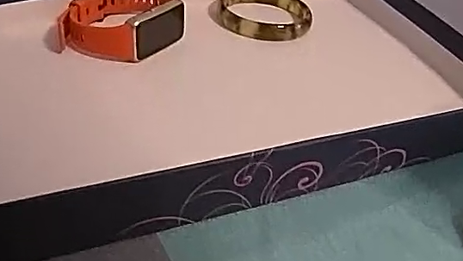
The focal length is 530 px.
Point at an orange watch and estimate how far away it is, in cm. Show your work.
Pixel: (153, 27)
Edge pixels: (57, 24), (183, 24)
Size in pixels = 183 - 57 = 126 px
Physical size ≈ 7.1 cm
Distance from the camera = focal length · physical size / size in pixels = 530 · 7.1 / 126 = 29.9 cm
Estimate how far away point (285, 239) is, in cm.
20.0
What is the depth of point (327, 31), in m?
0.330
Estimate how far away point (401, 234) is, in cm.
20.7
